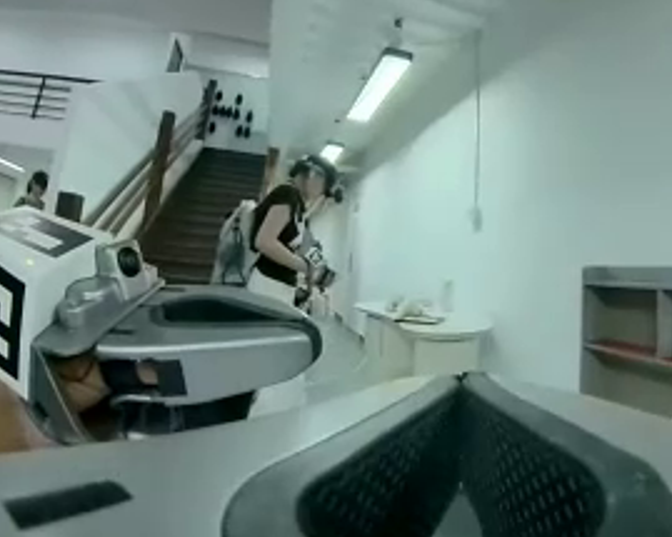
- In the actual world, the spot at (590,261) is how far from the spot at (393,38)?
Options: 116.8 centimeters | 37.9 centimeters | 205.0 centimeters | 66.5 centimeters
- 205.0 centimeters
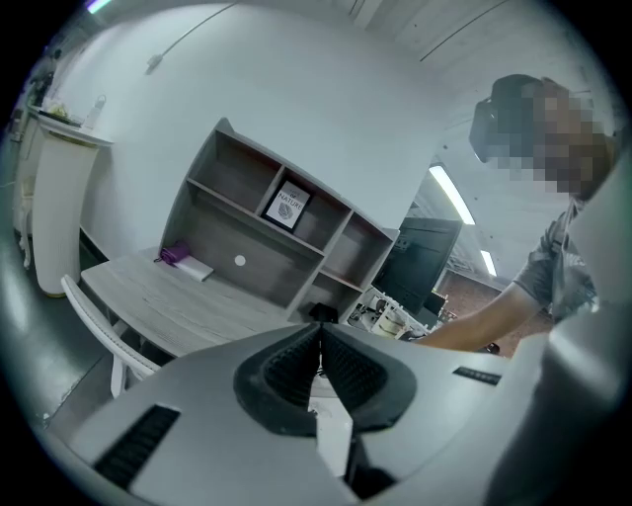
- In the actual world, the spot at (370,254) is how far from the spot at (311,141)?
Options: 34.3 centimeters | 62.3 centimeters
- 62.3 centimeters
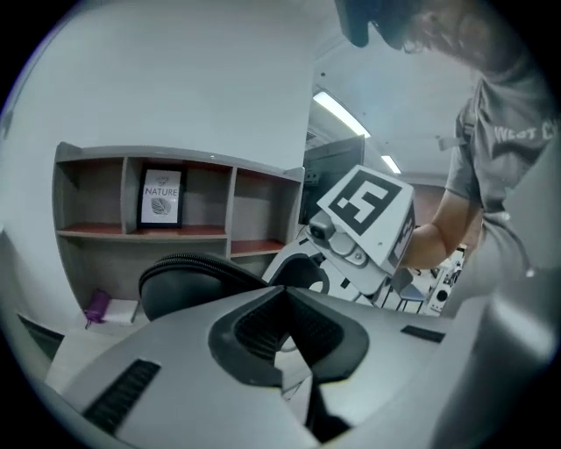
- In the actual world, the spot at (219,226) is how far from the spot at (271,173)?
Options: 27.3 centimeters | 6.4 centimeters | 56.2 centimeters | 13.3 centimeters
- 27.3 centimeters
